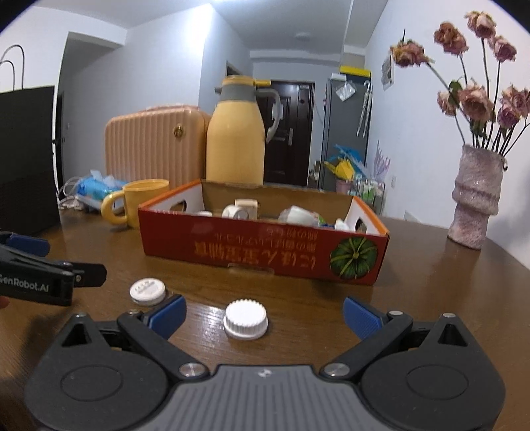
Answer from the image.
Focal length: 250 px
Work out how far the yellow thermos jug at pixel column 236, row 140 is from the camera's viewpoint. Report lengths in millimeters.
500 millimeters or so.
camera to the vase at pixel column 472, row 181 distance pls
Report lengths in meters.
It's 0.401 meters away.
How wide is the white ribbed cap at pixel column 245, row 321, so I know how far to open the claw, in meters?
I'd estimate 0.039 meters.
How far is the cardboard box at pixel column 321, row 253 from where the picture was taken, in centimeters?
The camera is 28.3 centimeters from the cardboard box at pixel column 321, row 253.
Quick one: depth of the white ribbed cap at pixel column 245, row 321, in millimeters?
Depth: 204 millimeters.
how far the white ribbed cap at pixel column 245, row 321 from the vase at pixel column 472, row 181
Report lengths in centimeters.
I get 56.1 centimeters.
